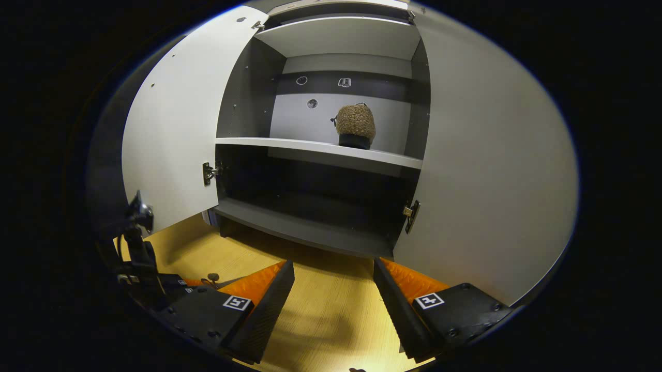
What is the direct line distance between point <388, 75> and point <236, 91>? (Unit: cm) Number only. 49.4
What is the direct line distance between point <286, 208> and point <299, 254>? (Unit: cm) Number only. 14.7
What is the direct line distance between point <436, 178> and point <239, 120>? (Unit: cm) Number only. 51.2
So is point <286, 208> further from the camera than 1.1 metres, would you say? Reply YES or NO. NO
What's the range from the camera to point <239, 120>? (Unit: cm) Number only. 39.2
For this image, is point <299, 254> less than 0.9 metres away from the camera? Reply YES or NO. YES
